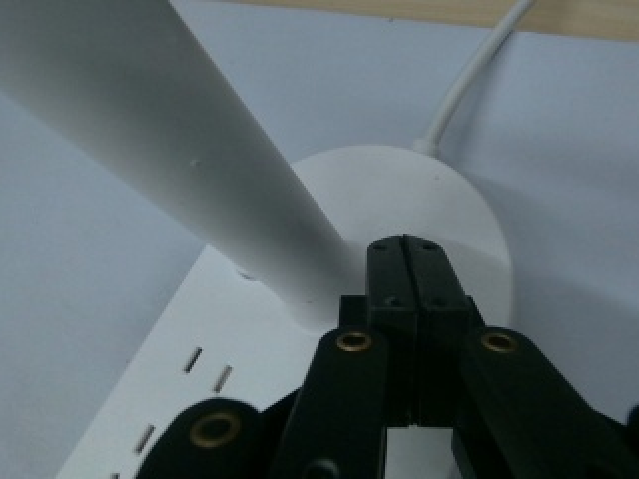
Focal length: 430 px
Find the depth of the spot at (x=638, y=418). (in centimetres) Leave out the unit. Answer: 5.2
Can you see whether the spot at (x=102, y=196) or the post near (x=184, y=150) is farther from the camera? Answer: spot at (x=102, y=196)
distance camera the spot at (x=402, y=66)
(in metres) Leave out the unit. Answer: 0.191
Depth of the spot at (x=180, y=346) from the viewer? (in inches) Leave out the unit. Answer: 5.3
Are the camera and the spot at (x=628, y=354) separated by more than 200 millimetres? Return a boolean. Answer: false
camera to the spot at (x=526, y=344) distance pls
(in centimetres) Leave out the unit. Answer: 6.6
